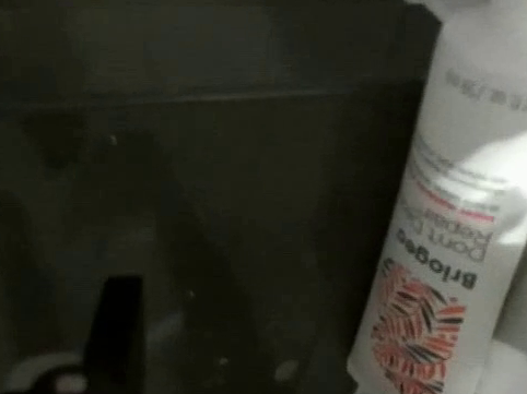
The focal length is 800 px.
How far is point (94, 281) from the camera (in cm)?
18.6
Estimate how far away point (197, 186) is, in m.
0.176
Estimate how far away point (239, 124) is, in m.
0.168
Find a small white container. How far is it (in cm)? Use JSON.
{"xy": [516, 59], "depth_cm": 14.5}
